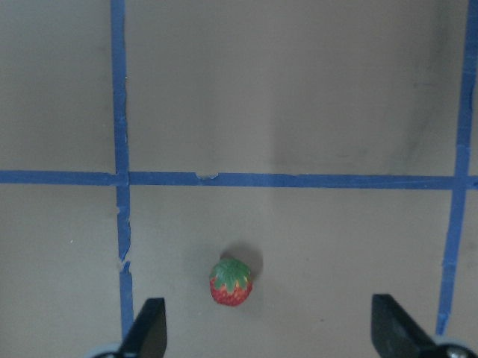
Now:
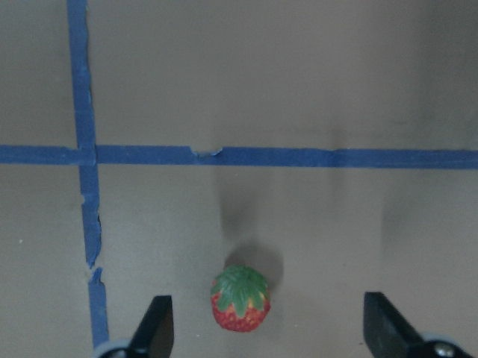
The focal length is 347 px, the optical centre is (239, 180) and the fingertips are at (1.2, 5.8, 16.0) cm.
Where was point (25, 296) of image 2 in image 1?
[72, 283]
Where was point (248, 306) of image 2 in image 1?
[236, 285]
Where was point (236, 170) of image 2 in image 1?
[228, 189]
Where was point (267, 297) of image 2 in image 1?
[249, 280]
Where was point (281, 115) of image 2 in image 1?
[259, 151]
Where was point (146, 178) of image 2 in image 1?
[164, 195]
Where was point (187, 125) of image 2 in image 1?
[193, 158]
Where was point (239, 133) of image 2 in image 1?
[230, 163]
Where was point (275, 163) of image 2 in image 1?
[255, 184]
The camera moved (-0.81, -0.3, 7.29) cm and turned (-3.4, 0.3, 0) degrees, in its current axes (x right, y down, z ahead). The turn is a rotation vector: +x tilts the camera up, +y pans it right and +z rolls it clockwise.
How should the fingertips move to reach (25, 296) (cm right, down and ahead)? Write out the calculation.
In image 1: (72, 283)
Lens distortion: small
Corrected for the turn = (72, 283) rotated by (3.4, -0.3, 0) degrees = (72, 261)
Parallax in x = 72 - 25 = 47 px
Pixels from centre = 72 - 239 = -167 px
Depth = (focal length * move right - pixels from centre * move ahead) / parallax = (347 * (-0.81) - (-167) * 7.29) / 47 = (-281.07 - (-1217.43)) / 47 = 936.36 / 47 = 19.9 cm
Right of the camera ≈ -12.4 cm
Down from the camera ≈ 6.7 cm
From the fingertips = (right, down, depth) - fingertips = (-12.4, 6.7, 19.9) - (1.2, 5.8, 16.0) = (-13.6, 0.9, 3.9) cm
If I closed now, would that point be between the fingertips? no
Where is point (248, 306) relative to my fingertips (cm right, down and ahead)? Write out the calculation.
In image 1: (236, 285)
Lens distortion: small
Corrected for the turn = (236, 285) rotated by (3.4, -0.3, 0) degrees = (234, 263)
Parallax in y = 263 - 306 = -43 px
Pixels from centre = 263 - 180 = 83 px
Depth = (focal length * move down - pixels from centre * move ahead) / parallax = (347 * (-0.3) - 83 * 7.29) / (-43) = (-104.1 - 605.07) / (-43) = -709.17 / (-43) = 16.5 cm
Right of the camera = (x - centre x) * depth / focal length = (248 - 239) * 16.5 / 347 = 0.4 cm
Down from the camera = (y - centre y) * depth / focal length = (306 - 180) * 16.5 / 347 = 6.0 cm
From the fingertips = (right, down, depth) - fingertips = (0.4, 6.0, 16.5) - (1.2, 5.8, 16.0) = (-0.8, 0.2, 0.5) cm
If I closed now, would that point be between the fingertips? yes
